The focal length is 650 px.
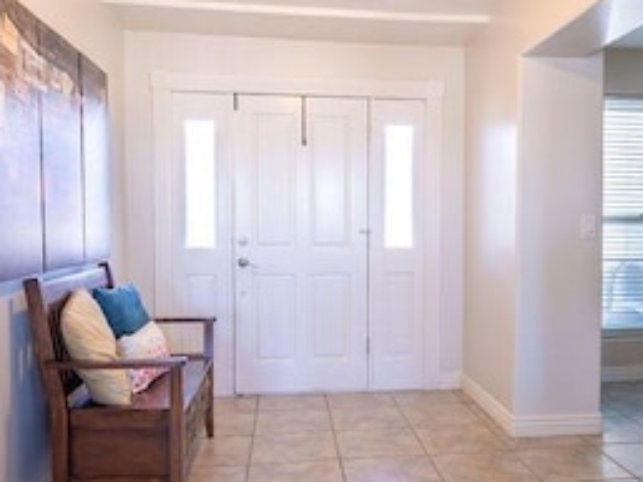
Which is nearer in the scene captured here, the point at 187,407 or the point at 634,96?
the point at 187,407

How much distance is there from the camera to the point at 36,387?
2.91 metres

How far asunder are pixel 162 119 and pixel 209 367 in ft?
5.76

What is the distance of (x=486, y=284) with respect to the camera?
3991 mm

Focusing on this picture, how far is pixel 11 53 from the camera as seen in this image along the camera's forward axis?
248cm

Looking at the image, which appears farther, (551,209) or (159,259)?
(159,259)

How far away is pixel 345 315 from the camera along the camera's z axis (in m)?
4.52

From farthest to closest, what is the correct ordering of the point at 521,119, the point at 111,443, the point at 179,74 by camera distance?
1. the point at 179,74
2. the point at 521,119
3. the point at 111,443

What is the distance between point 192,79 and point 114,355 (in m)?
2.23

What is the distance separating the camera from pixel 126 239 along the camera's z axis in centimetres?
437

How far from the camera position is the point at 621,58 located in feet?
14.8

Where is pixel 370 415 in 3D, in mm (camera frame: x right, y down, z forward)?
(323, 1066, 3947)

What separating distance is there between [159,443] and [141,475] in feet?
0.47

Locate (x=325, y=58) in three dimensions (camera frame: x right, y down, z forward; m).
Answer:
(0.06, -1.22, 4.42)

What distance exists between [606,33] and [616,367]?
2685mm

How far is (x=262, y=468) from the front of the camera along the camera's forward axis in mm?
3164

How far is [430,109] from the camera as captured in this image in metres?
4.44

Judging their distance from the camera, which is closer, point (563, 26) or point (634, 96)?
point (563, 26)

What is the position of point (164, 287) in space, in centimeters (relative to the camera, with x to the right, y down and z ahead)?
(-100, 31, 445)

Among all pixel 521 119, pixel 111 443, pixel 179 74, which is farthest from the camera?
pixel 179 74

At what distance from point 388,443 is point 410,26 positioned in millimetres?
2502

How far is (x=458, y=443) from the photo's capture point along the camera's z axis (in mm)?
3408

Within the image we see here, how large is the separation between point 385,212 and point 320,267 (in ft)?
1.93
